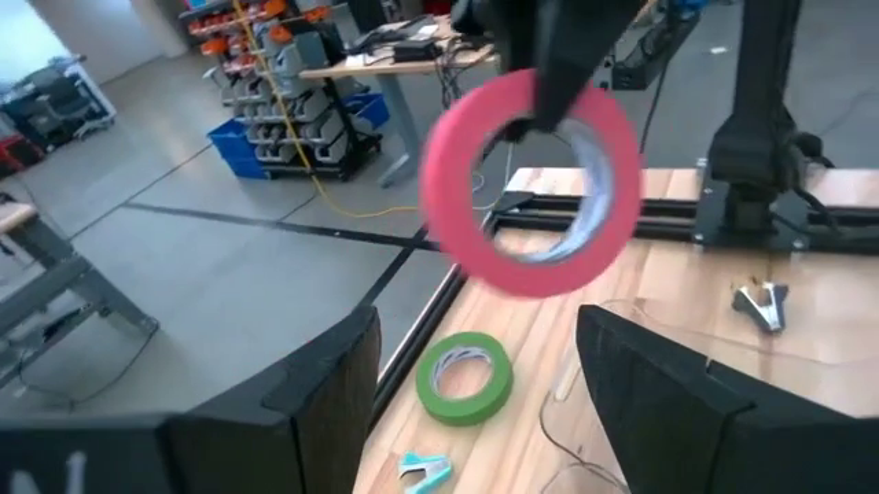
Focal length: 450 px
<question>How far are the gripper fingertips from the green tape roll in m? Digits only.</question>
<answer>0.427</answer>
